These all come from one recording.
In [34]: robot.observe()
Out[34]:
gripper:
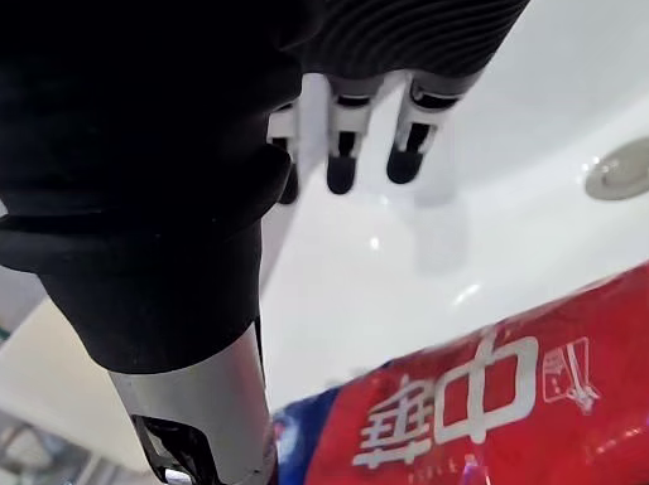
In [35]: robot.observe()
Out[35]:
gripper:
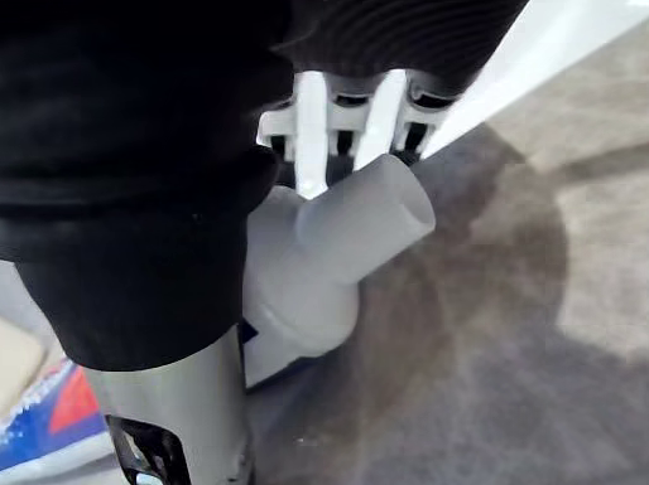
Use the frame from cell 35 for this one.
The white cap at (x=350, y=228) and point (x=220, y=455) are 5.9 centimetres apart.
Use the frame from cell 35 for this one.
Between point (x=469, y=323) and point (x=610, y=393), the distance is 3.1 centimetres.
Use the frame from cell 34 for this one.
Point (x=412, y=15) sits 7.3 centimetres from the camera.
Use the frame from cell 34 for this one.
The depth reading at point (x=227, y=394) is 7.0 centimetres.
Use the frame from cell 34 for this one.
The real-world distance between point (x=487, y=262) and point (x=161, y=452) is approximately 26.3 centimetres.
